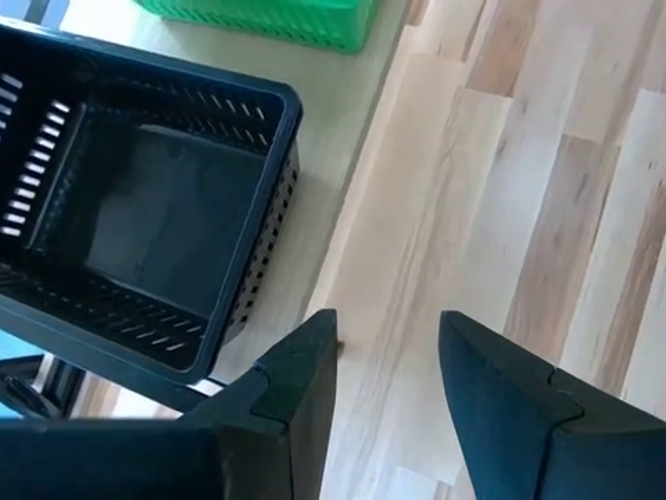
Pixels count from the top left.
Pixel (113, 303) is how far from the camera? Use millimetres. 204 millimetres.
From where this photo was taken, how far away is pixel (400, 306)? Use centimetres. 34.6 centimetres.
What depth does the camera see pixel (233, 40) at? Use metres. 0.241 metres.
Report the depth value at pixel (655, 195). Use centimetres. 31.5 centimetres.
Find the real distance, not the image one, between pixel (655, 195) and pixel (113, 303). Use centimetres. 35.8 centimetres.
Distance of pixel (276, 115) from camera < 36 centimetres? Yes.
